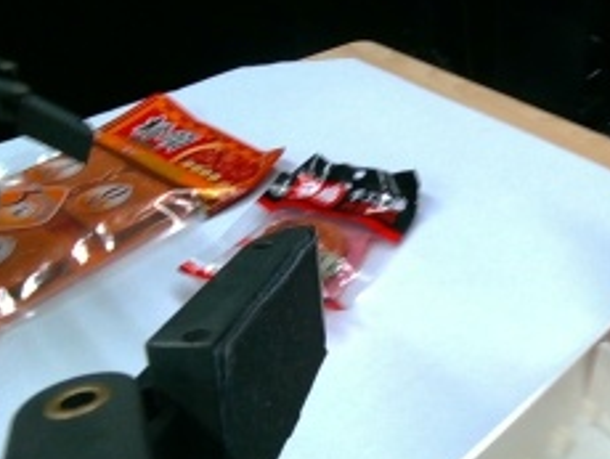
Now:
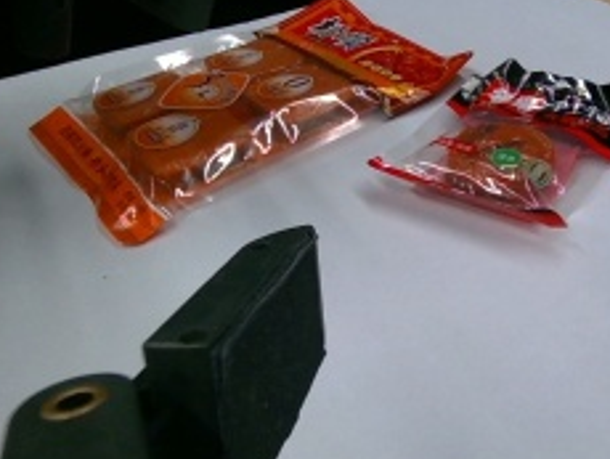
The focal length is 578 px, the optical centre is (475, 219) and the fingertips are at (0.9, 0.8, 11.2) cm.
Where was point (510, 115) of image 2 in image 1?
[313, 208]
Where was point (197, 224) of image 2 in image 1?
[11, 343]
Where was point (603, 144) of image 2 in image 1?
[390, 228]
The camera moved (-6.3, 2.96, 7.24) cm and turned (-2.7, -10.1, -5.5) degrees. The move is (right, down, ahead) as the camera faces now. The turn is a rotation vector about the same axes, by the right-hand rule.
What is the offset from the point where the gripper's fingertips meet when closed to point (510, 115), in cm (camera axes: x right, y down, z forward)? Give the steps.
Match in image 1: (313, 208)
Lens distortion: small
Without the rotation = (313, 208) rotated by (2.7, 10.1, 5.5) degrees = (421, 171)
Shift in x = 421 - 510 = -89 px
Pixels from centre = 421 - 475 = -54 px
Depth = (focal length * move right - pixels from centre * move ahead) / shift = (578 * (-6.3) - (-54) * 7.24) / (-89) = (-3641.4 - (-390.96)) / (-89) = -3250.44 / (-89) = 36.5 cm
Right of the camera = (x - centre x) * depth / focal length = (510 - 475) * 36.5 / 578 = 2.2 cm
Down from the camera = (y - centre y) * depth / focal length = (115 - 219) * 36.5 / 578 = -6.6 cm
Offset = (right, down, depth) - fingertips = (2.2, -6.6, 36.5) - (0.9, 0.8, 11.2) = (1.3, -7.4, 25.3) cm
Between the fingers? no
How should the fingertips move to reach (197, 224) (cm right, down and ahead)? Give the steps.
Match in image 1: (11, 343)
Lens distortion: small
Without the rotation = (11, 343) rotated by (2.7, 10.1, 5.5) degrees = (154, 267)
Shift in x = 154 - 197 = -43 px
Pixels from centre = 154 - 475 = -321 px
Depth = (focal length * move right - pixels from centre * move ahead) / shift = (578 * (-6.3) - (-321) * 7.24) / (-43) = (-3641.4 - (-2324.04)) / (-43) = -1317.36 / (-43) = 30.6 cm
Right of the camera = (x - centre x) * depth / focal length = (197 - 475) * 30.6 / 578 = -14.7 cm
Down from the camera = (y - centre y) * depth / focal length = (224 - 219) * 30.6 / 578 = 0.3 cm
Offset = (right, down, depth) - fingertips = (-14.7, 0.3, 30.6) - (0.9, 0.8, 11.2) = (-15.6, -0.5, 19.4) cm
Between the fingers? no
